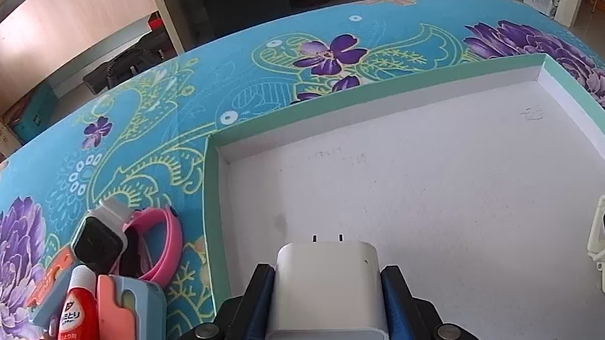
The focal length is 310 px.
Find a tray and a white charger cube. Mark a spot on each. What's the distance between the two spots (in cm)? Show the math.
Tray: at (474, 173), depth: about 18.4 cm
White charger cube: at (328, 314), depth: about 9.6 cm
Difference in the image plane: about 10.9 cm
Depth difference = 18.4 - 9.6 = 8.8 cm
Straight-line distance = sqrt(difference in the image plane^2 + depth difference^2) = sqrt(10.9^2 + 8.8^2) = 14.0 cm
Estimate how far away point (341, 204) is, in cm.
18.5
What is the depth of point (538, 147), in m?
0.187
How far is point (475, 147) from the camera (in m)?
0.194
